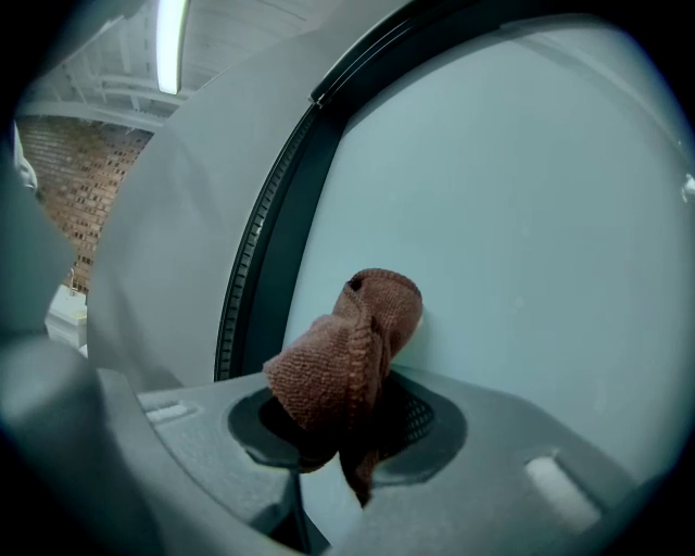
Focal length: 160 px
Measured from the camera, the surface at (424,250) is 0.102 m away.
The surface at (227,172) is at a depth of 0.248 m.
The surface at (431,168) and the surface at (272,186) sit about 0.236 m from each other.
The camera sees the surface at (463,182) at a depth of 0.088 m.
